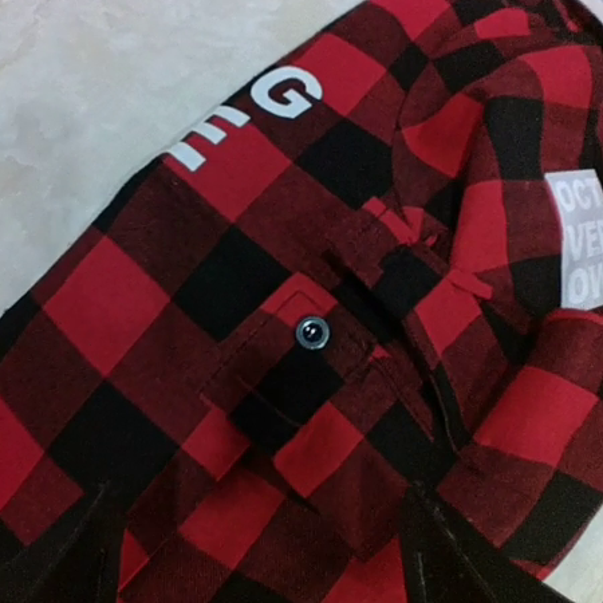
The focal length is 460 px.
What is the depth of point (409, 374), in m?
0.156
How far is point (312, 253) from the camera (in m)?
0.178
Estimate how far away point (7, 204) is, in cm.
18.1
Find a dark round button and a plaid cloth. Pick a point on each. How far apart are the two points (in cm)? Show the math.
Dark round button: at (311, 334), depth ~ 16.0 cm
Plaid cloth: at (365, 190), depth ~ 18.8 cm
Gap across the image ~ 6.2 cm
Depth gap = 18.8 - 16.0 = 2.8 cm
Total distance = sqrt(gap across the image**2 + depth gap**2) = sqrt(6.2**2 + 2.8**2) = 6.8 cm
